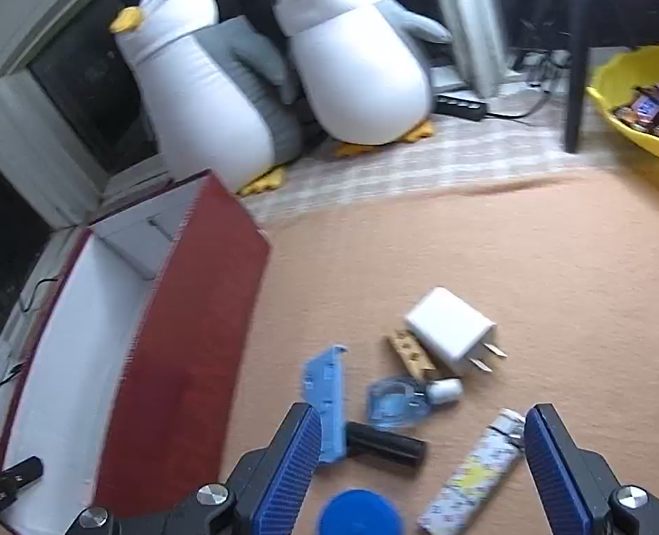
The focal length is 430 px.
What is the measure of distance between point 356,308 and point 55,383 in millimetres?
296

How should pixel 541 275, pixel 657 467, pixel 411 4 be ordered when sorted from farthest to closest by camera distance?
pixel 411 4
pixel 541 275
pixel 657 467

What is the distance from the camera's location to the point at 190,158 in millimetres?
451

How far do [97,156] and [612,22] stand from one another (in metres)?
0.821

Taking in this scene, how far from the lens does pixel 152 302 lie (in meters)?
0.256

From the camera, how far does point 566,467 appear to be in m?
0.075

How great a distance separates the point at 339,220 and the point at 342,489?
0.231 m

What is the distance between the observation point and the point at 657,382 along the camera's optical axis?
184 millimetres

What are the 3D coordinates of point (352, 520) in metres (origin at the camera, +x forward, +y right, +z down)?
(0.207, 0.007, 0.138)

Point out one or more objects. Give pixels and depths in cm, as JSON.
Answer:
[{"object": "lighter", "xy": [475, 476], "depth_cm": 19.6}, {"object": "round lid", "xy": [360, 528], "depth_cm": 20.2}, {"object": "charger plug", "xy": [451, 333], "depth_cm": 24.2}]

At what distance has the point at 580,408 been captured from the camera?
0.653 feet

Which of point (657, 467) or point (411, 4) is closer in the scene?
point (657, 467)

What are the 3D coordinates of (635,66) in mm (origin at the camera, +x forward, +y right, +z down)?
(301, 277, -204)

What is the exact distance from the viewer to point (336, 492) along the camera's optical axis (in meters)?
0.234

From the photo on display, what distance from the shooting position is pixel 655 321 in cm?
20.5

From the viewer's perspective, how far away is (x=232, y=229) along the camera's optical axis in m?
0.347

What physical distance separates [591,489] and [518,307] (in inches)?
8.06

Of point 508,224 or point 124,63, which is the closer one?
point 508,224
